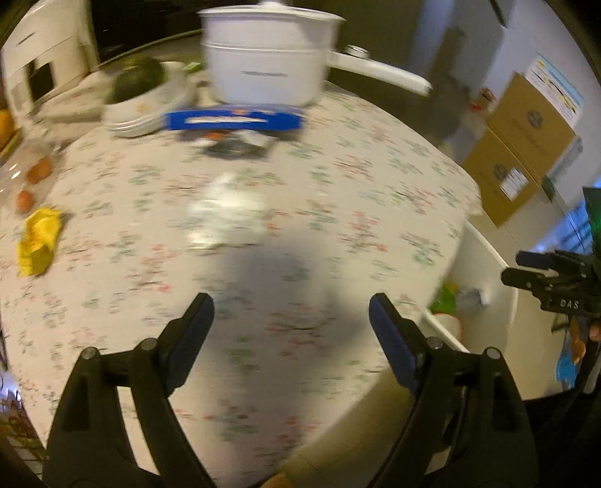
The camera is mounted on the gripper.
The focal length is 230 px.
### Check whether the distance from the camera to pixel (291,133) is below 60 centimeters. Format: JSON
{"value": true}

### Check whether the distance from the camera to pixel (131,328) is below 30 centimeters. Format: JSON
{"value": true}

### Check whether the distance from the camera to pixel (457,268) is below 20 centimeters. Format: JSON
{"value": false}

